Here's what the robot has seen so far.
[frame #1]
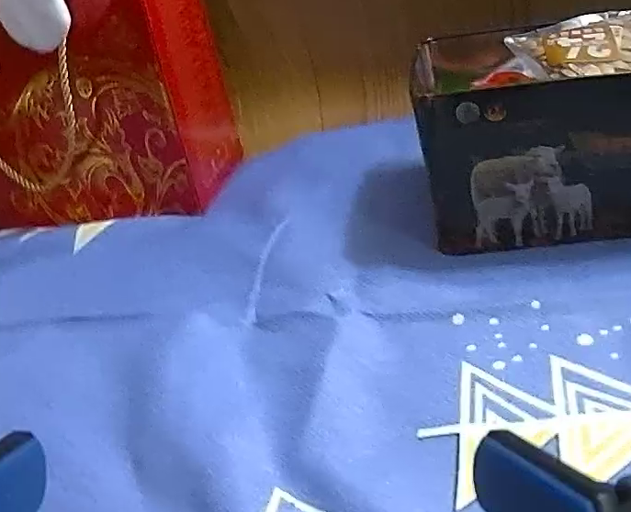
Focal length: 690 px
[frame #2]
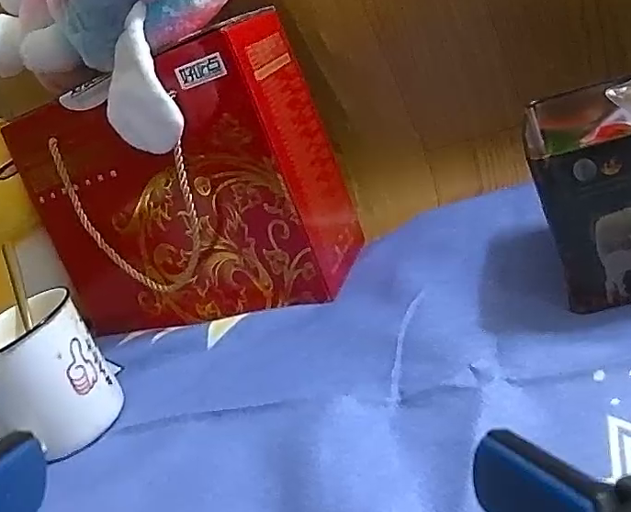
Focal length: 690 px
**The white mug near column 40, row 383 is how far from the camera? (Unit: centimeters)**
38.4

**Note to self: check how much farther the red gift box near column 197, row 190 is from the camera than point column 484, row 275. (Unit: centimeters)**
8.4

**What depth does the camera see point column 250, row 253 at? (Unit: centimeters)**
47.2

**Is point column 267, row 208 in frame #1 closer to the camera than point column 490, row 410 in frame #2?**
no

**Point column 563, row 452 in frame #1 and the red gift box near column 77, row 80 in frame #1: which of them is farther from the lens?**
red gift box near column 77, row 80 in frame #1

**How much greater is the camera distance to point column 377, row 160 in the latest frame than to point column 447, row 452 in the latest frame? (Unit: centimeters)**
28.1

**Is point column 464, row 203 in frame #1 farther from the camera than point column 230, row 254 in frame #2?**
no

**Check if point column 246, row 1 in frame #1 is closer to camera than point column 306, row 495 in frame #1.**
no

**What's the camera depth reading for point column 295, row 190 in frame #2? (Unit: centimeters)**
45.4

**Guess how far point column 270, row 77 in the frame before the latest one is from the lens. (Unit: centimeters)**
53.3

